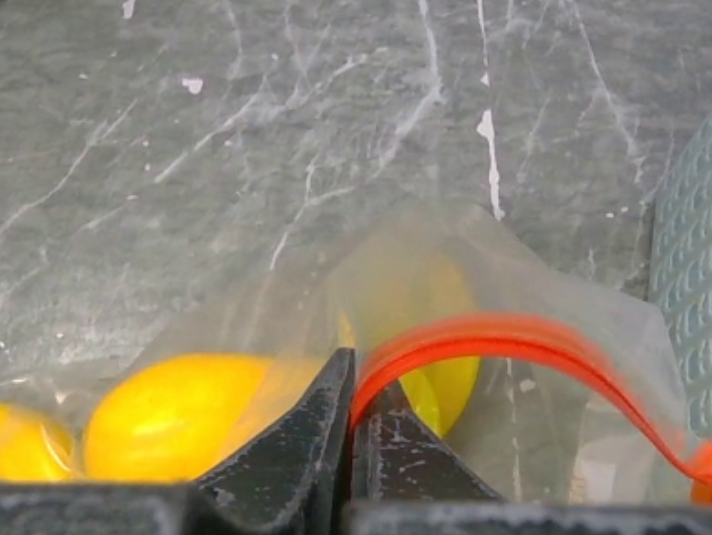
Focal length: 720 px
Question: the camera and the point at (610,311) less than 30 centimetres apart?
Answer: No.

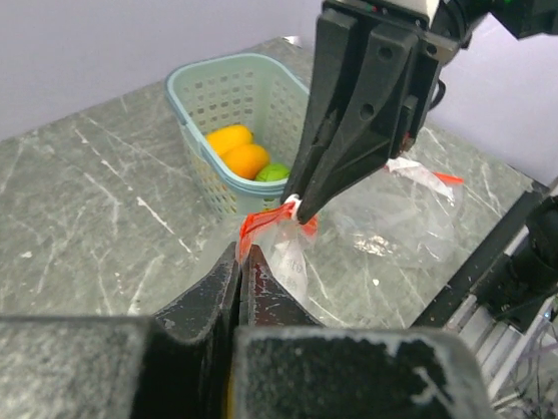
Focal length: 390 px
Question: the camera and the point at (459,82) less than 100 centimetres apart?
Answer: Yes.

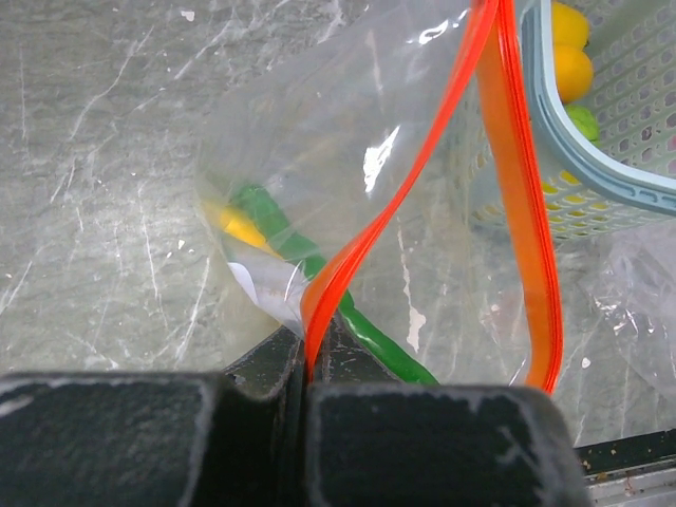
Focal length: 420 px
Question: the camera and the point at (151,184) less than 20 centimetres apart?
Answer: No.

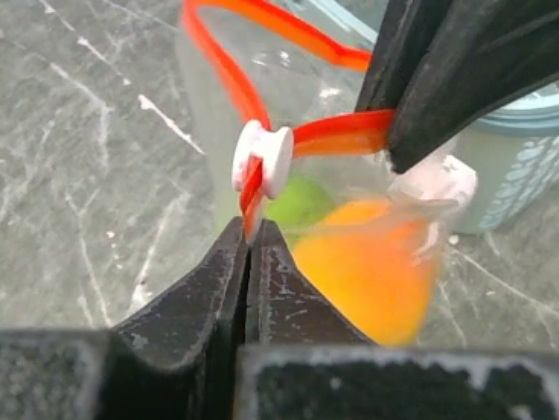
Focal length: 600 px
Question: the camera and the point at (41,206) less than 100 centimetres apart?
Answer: Yes.

